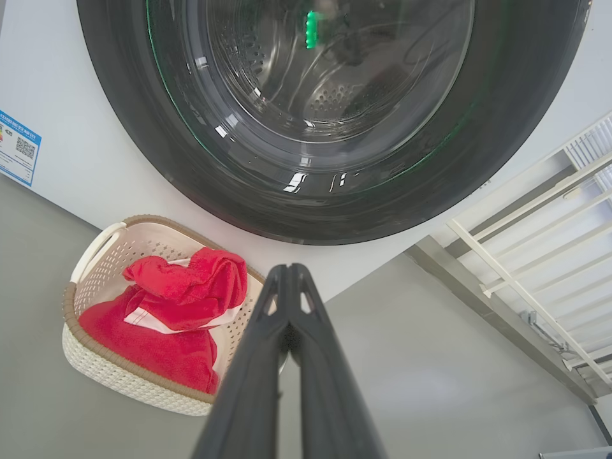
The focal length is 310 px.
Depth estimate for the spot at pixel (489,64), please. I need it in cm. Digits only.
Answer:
30.5
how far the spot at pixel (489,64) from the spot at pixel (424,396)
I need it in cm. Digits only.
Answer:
87.7
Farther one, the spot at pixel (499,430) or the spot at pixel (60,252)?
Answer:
spot at pixel (499,430)
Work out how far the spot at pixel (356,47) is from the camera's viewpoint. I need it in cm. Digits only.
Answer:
34.7
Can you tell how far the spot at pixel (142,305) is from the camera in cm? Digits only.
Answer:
43.1
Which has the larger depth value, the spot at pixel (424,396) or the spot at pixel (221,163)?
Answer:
spot at pixel (424,396)
